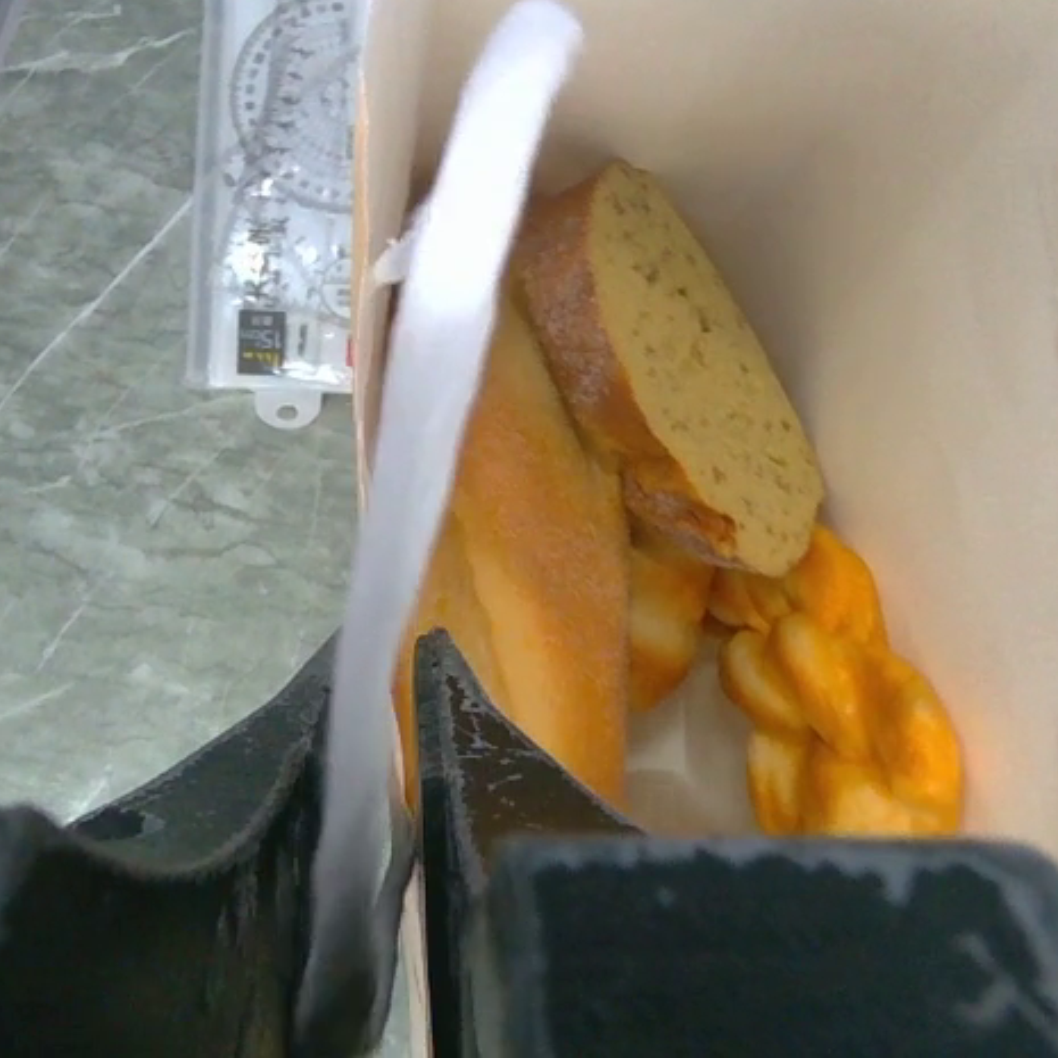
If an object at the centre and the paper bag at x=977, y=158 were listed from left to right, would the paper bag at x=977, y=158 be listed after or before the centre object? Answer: After
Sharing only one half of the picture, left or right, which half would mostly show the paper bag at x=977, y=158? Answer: Right
